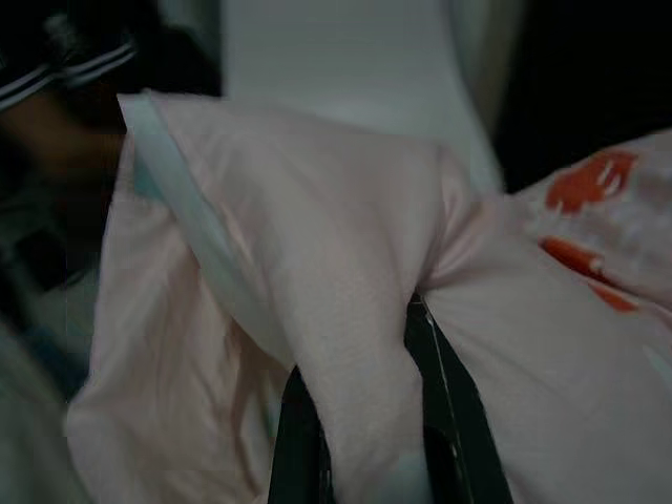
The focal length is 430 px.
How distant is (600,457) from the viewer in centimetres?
8.8

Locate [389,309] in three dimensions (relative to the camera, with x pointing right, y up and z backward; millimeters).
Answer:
(9, -10, -73)

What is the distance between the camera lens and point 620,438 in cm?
9.1

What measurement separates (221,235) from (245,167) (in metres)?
0.020

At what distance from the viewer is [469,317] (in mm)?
107

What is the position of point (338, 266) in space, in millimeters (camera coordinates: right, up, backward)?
(0, -2, -76)

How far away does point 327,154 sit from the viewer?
11.8cm

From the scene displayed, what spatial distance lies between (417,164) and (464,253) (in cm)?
2.9

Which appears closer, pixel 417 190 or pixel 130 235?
pixel 417 190

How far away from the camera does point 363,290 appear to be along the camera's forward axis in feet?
0.240

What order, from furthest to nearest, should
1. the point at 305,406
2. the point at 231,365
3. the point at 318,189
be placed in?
the point at 231,365 > the point at 318,189 > the point at 305,406

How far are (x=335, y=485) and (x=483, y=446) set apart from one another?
0.022m

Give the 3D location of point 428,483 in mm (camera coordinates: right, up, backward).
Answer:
(13, -34, -63)

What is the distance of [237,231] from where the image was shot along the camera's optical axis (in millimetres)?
109

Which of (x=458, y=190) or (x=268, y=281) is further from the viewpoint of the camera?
(x=458, y=190)

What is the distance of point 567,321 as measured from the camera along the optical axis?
0.110 metres

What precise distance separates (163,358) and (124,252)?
4.7 centimetres

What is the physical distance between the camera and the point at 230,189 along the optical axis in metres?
0.115

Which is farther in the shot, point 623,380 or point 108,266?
point 108,266

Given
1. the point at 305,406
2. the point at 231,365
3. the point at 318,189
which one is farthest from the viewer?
the point at 231,365

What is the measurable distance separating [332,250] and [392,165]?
0.053m

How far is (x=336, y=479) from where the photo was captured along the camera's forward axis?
2.42 inches

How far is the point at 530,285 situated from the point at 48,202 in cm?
105.7
